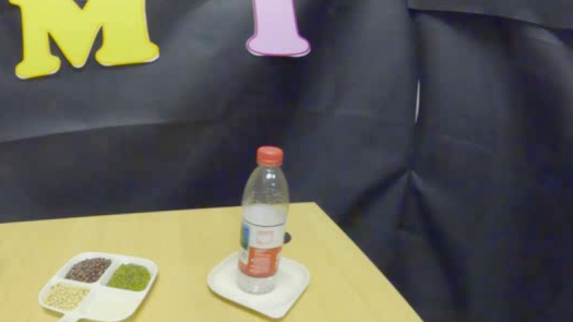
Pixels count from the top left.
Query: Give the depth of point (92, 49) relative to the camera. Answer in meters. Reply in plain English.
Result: Point (92, 49) has a depth from the camera of 0.71 m.
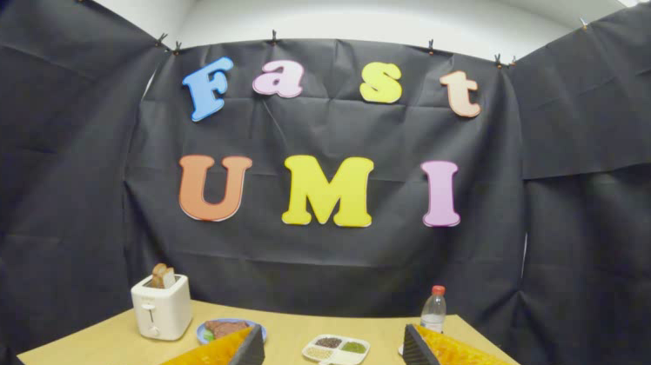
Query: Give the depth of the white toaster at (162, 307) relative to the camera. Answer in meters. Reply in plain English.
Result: The white toaster at (162, 307) has a depth from the camera of 0.53 m.
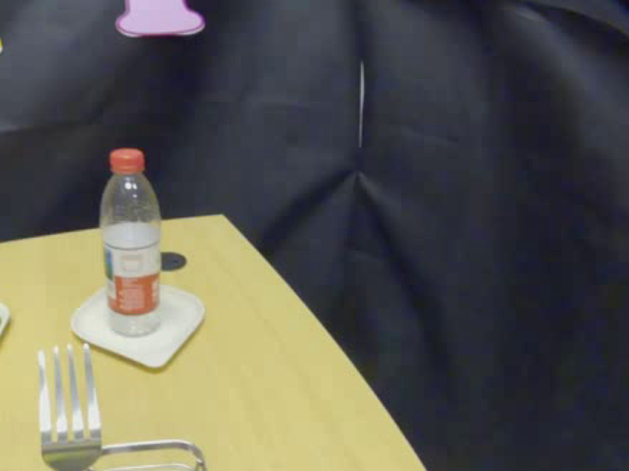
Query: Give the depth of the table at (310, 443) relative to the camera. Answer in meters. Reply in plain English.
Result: The table at (310, 443) has a depth from the camera of 0.38 m.
